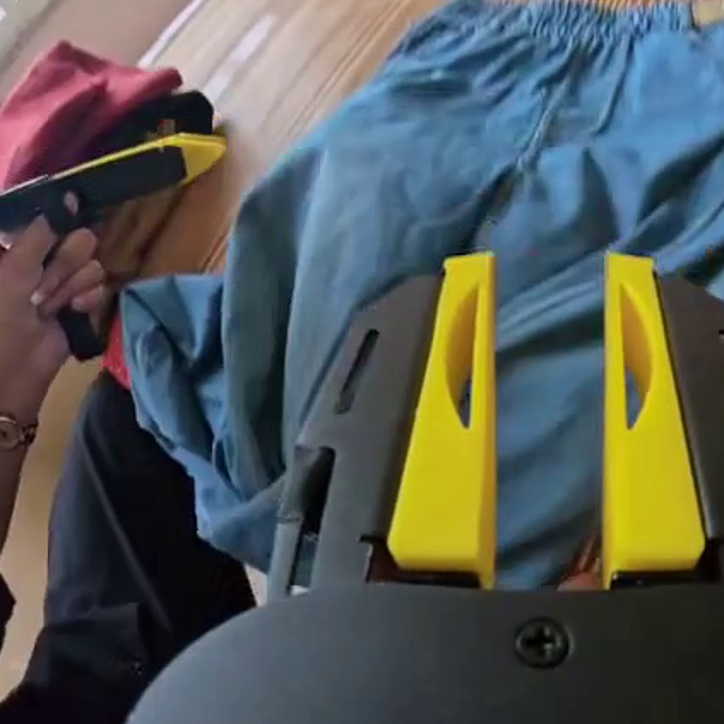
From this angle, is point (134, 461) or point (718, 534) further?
point (134, 461)

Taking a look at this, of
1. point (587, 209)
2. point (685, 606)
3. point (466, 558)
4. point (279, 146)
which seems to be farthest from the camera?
point (279, 146)

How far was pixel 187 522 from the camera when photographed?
542mm

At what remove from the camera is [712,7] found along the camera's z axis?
257 mm

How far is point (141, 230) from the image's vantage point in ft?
1.933

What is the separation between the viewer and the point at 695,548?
5.3 centimetres

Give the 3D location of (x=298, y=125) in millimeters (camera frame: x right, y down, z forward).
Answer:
(-86, -260, 517)

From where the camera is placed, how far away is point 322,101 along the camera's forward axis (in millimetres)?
510

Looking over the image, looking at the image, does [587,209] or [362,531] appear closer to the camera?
[362,531]

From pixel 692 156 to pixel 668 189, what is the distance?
0.095ft

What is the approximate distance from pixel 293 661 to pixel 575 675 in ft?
0.104

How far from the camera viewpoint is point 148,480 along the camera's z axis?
549 millimetres

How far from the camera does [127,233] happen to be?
0.577 meters

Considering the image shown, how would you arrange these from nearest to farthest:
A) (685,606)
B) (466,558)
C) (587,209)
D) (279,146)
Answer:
1. (685,606)
2. (466,558)
3. (587,209)
4. (279,146)

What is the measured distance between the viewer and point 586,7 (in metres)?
0.332

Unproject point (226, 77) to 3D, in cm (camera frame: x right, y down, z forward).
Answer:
(-24.8, -42.8, 69.3)

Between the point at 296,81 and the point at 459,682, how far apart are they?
652mm

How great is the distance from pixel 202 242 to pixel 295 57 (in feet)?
0.965

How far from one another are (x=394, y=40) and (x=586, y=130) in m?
0.312

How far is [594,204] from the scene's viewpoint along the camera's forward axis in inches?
10.31

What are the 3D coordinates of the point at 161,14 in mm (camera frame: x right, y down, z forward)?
(-762, -1051, 1310)

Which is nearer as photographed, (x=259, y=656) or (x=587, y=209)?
(x=259, y=656)

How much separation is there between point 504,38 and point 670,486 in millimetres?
450
